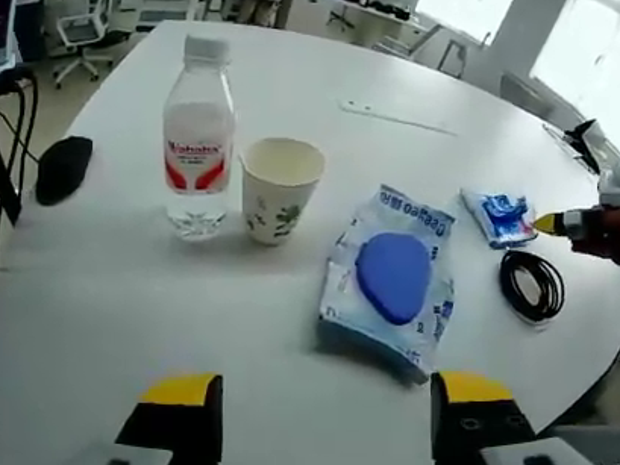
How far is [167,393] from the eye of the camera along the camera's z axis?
8.8cm

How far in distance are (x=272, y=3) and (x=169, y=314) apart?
9.514ft

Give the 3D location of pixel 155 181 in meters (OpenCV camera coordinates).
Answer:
(-0.170, -0.057, 0.321)

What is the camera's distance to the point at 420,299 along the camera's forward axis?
28.7 cm

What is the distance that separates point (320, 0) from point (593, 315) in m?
3.273

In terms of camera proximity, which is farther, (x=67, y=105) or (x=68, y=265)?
(x=67, y=105)

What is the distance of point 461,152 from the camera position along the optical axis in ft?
1.905

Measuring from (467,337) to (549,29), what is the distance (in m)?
3.308

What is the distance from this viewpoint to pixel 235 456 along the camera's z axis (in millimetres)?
172

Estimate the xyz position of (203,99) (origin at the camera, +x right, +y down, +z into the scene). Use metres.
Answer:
(-0.070, -0.086, 0.188)

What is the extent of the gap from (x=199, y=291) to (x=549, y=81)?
3.239 metres

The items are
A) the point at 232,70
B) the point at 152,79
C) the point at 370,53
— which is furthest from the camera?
the point at 370,53

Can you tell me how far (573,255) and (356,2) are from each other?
352.7cm

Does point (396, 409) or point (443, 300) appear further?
point (443, 300)

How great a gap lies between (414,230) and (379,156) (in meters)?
0.164

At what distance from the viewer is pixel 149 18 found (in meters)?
1.811

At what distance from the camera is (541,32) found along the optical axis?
6.539ft

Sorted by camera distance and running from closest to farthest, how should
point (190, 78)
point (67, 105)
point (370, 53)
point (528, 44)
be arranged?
point (190, 78) < point (370, 53) < point (67, 105) < point (528, 44)

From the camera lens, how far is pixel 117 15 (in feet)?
8.670

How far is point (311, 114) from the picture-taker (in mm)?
509

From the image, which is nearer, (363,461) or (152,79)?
(363,461)

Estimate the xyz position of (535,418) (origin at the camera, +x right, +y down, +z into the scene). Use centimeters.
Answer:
(22.9, 19.3, 22.6)

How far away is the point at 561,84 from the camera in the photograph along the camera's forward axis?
1.959 m
